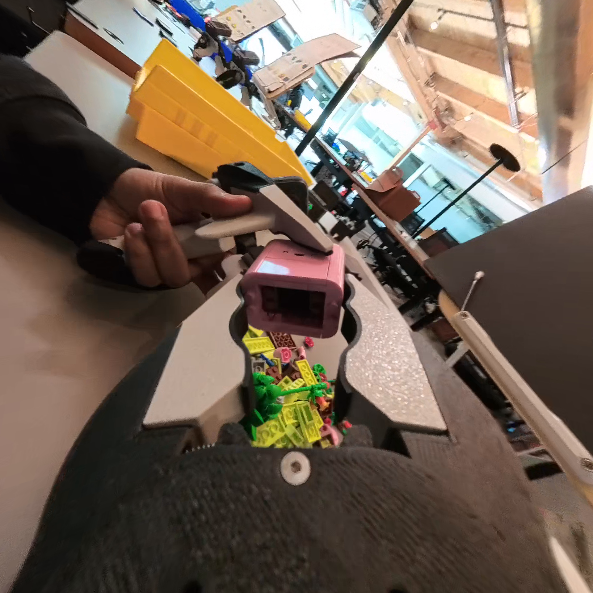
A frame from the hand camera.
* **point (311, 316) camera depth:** 0.13 m
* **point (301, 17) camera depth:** 4.46 m
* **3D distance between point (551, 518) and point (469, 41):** 6.77 m
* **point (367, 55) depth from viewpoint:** 1.31 m
